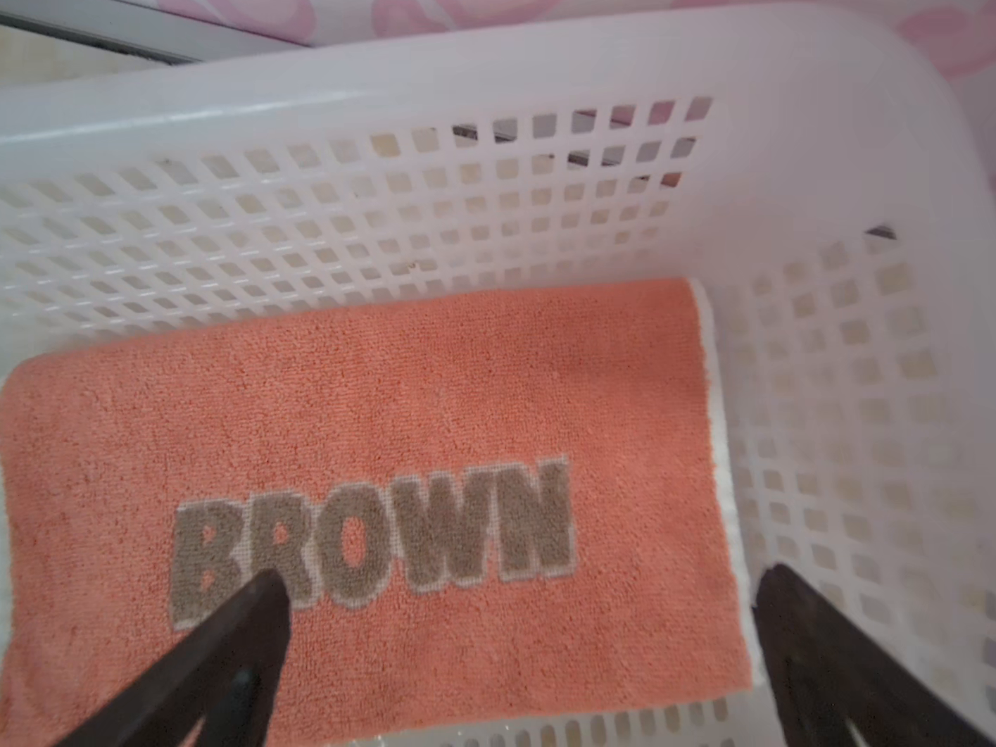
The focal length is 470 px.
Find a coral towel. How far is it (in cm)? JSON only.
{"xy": [360, 450], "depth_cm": 17.6}
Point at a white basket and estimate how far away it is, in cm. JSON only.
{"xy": [360, 86], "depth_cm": 11.0}
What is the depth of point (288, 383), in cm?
17.7
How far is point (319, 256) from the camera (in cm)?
16.3
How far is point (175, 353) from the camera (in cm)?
17.5
